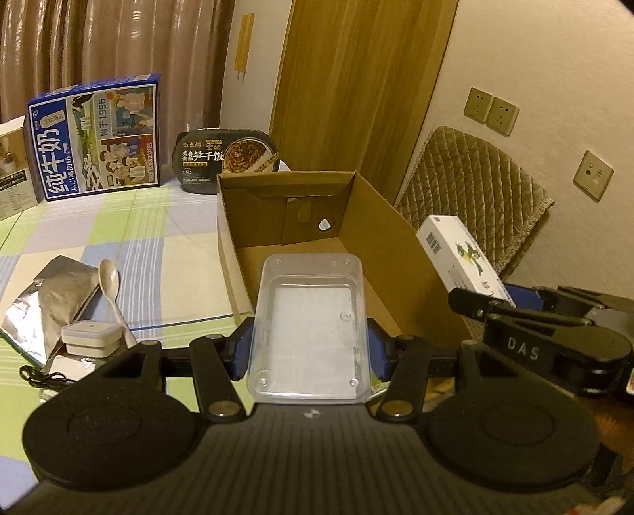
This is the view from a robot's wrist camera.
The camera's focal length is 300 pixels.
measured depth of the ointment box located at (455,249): 215 millimetres
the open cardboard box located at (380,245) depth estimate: 411 millimetres
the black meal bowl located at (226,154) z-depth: 530 millimetres
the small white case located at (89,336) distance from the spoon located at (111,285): 121 millimetres
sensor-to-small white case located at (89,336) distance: 231 millimetres
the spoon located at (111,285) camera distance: 335 millimetres
